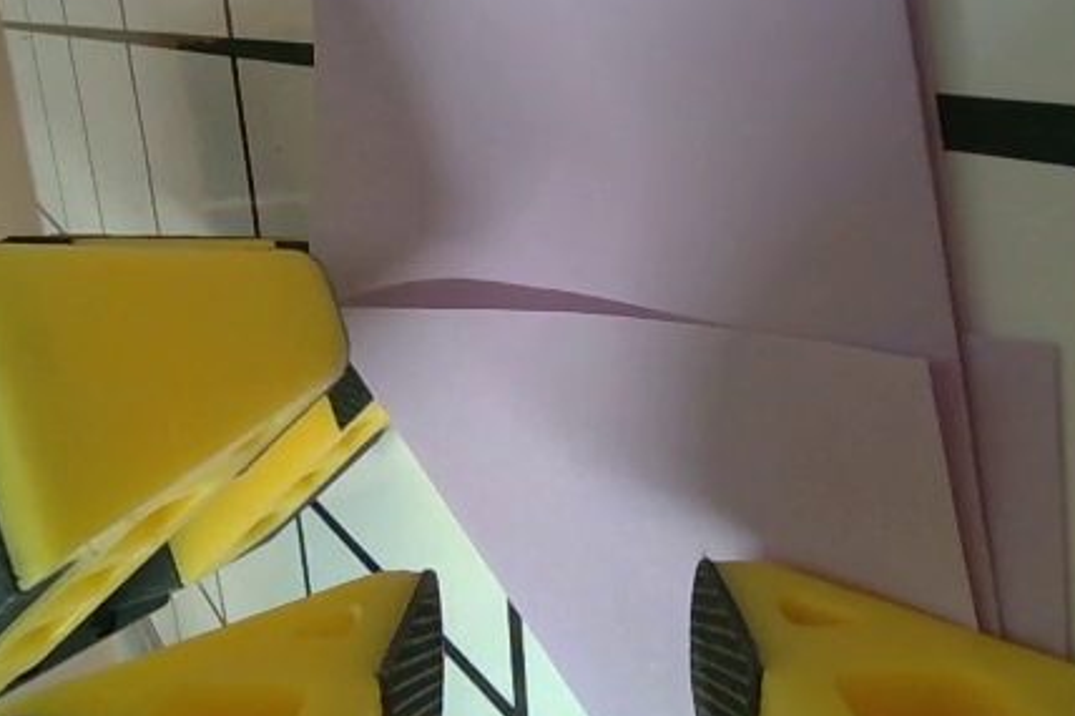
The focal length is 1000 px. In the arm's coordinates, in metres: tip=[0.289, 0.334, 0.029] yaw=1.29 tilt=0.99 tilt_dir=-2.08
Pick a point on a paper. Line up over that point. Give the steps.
Paper: at (601, 16)
Spot straight below the gripper: (708, 558)
Error right in the image ≈ -0.016 m
Error up in the image ≈ 0.054 m
Image right, in the arm's axes = (cos(yaw), sin(yaw)) = (cos(1.29), sin(1.29)) = (0.277, 0.961)
Image up, in the arm's axes = (-sin(yaw), cos(yaw)) = (-0.961, 0.277)
Move = error right · image right + error up · image up = -0.016 · (0.277, 0.961) + 0.054 · (-0.961, 0.277) = (-0.056, 0.000) m
New position = tip + move = (0.289, 0.334) + (-0.056, 0.000) = (0.233, 0.334) m
Distance to move = √((-0.056)² + 0.000²) = 0.056 m
Lined up before moving (within 0.02 m)? 0.056 ≥ 0.02, so no
